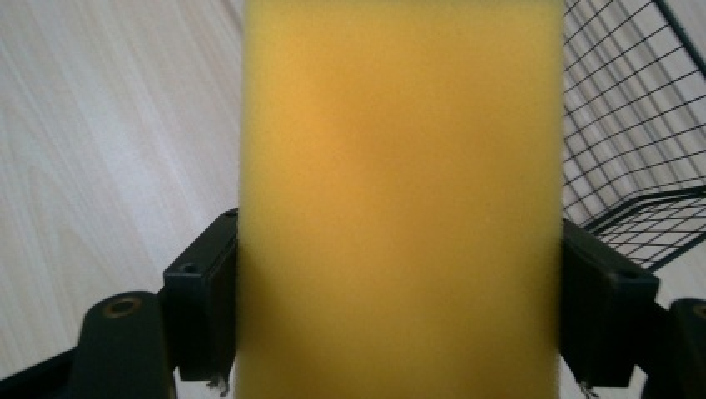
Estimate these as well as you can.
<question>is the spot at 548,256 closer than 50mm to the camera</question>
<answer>No.</answer>
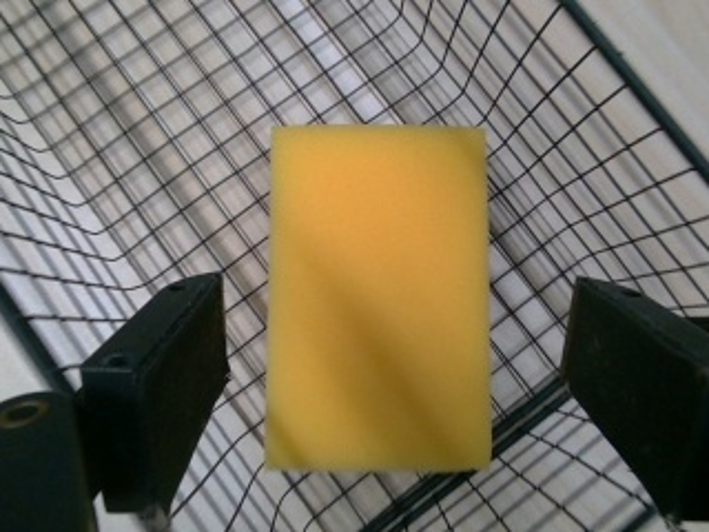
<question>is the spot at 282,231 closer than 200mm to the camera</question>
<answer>Yes.</answer>
